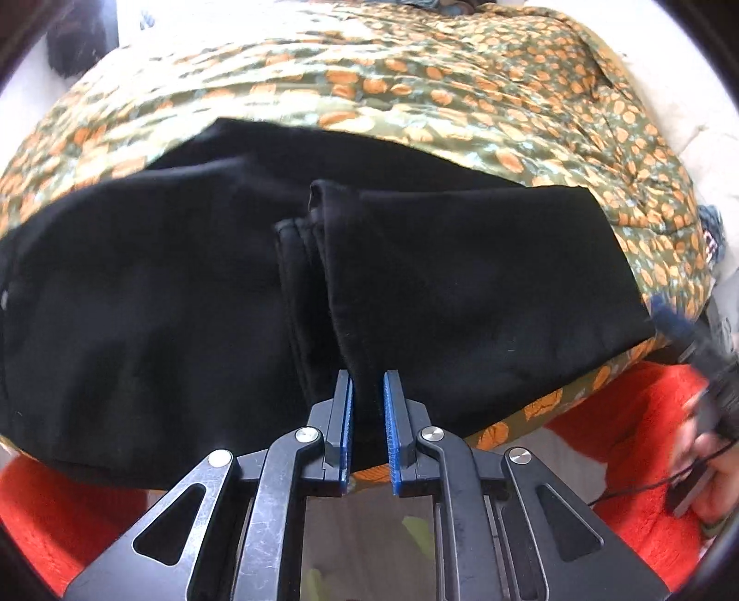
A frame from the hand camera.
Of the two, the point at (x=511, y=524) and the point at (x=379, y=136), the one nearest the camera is the point at (x=511, y=524).
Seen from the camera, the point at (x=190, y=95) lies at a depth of 24 cm.
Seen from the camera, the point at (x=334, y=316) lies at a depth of 12 cm.
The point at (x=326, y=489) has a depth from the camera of 6 cm.
